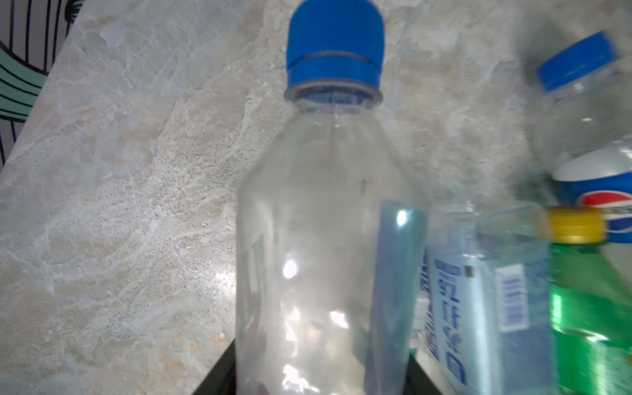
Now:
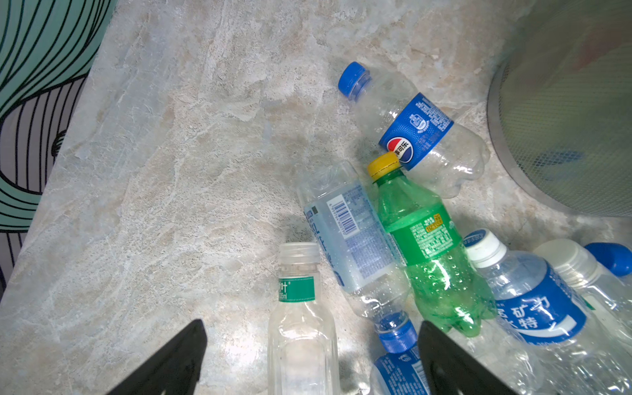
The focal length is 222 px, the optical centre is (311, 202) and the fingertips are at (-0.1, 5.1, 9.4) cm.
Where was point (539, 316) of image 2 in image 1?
out of view
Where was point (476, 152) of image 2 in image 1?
out of view
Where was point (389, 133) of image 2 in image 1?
[609, 181]
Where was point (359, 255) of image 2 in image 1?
[511, 360]
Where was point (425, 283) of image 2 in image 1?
out of view
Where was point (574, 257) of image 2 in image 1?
out of view
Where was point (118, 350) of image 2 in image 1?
[126, 326]
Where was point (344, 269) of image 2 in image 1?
[478, 367]
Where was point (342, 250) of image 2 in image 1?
[489, 344]
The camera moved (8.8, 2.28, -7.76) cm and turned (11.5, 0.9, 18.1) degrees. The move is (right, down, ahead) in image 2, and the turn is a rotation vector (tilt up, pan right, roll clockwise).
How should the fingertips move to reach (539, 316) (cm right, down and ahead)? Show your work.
In image 1: out of view, so can't triangulate
Estimated depth ≈ 17.8 cm
Right of the camera ≈ 18.4 cm
Down from the camera ≈ 8.5 cm
Offset = (right, down, depth) − fingertips = (18.4, 8.5, 17.8) − (-0.1, 5.1, 9.4) = (18.5, 3.4, 8.4) cm
Between the fingers? no
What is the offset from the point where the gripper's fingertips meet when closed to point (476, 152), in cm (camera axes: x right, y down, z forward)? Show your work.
In image 1: out of view, so can't triangulate
Estimated depth ≈ 19.3 cm
Right of the camera ≈ 14.4 cm
Down from the camera ≈ -4.1 cm
Offset = (right, down, depth) − fingertips = (14.4, -4.1, 19.3) − (-0.1, 5.1, 9.4) = (14.5, -9.2, 9.9) cm
Between the fingers? no
